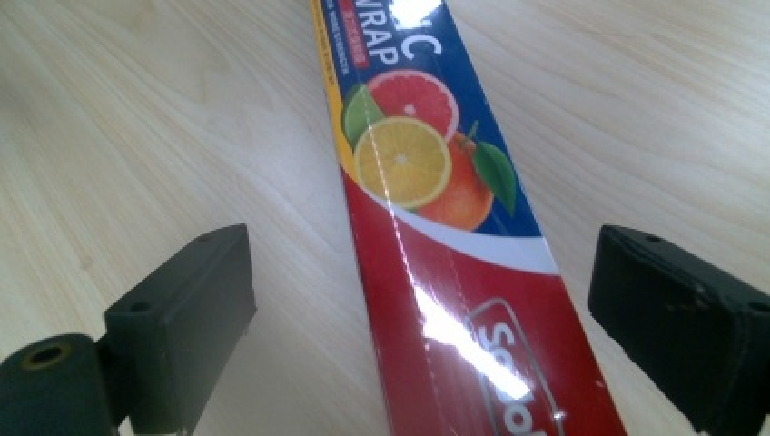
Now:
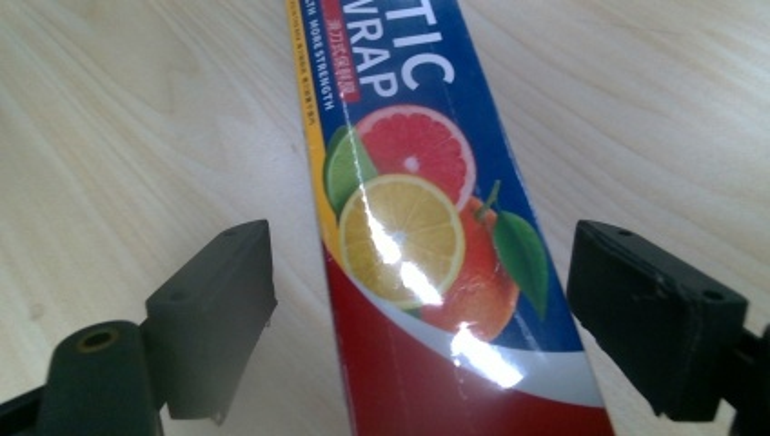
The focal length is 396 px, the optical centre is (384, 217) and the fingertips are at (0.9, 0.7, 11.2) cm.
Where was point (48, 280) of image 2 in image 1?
[96, 236]
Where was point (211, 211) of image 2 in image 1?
[238, 179]
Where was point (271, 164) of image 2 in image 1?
[289, 141]
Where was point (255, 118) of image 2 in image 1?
[276, 106]
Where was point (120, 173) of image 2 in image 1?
[159, 150]
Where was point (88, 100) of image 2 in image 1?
[132, 93]
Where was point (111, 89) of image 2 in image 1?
[152, 84]
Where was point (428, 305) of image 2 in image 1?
[424, 206]
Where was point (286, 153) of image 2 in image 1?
[302, 133]
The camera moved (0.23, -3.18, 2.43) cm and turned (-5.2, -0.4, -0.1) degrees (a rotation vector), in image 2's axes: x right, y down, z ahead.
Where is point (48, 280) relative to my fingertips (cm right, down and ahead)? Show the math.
Same point in image 1: (96, 236)
Lens distortion: small
Corrected for the turn = (96, 236) rotated by (5.2, 0.4, 0.1) degrees = (100, 200)
Parallax in y = 200 - 280 = -80 px
Pixels from centre = 200 - 217 = -17 px
Depth = (focal length * move down - pixels from centre * move ahead) / parallax = (396 * (-3.18) - (-17) * 2.43) / (-80) = (-1259.28 - (-41.31)) / (-80) = -1217.97 / (-80) = 15.2 cm
Right of the camera = (x - centre x) * depth / focal length = (48 - 384) * 15.2 / 396 = -12.9 cm
Down from the camera = (y - centre y) * depth / focal length = (280 - 217) * 15.2 / 396 = 2.4 cm
From the fingertips = (right, down, depth) - fingertips = (-12.9, 2.4, 15.2) - (0.9, 0.7, 11.2) = (-13.8, 1.7, 4.0) cm
Would closing now pinch that exact spot? no
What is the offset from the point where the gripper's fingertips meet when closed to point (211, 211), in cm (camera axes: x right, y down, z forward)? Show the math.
Same point in image 1: (238, 179)
Lens distortion: small
Corrected for the turn = (238, 179) rotated by (5.2, 0.4, 0.1) degrees = (239, 142)
Parallax in y = 142 - 211 = -69 px
Pixels from centre = 142 - 217 = -75 px
Depth = (focal length * move down - pixels from centre * move ahead) / parallax = (396 * (-3.18) - (-75) * 2.43) / (-69) = (-1259.28 - (-182.25)) / (-69) = -1077.03 / (-69) = 15.6 cm
Right of the camera = (x - centre x) * depth / focal length = (211 - 384) * 15.6 / 396 = -6.8 cm
Down from the camera = (y - centre y) * depth / focal length = (211 - 217) * 15.6 / 396 = -0.2 cm
From the fingertips = (right, down, depth) - fingertips = (-6.8, -0.2, 15.6) - (0.9, 0.7, 11.2) = (-7.7, -0.9, 4.4) cm
Would closing now pinch that exact spot? no
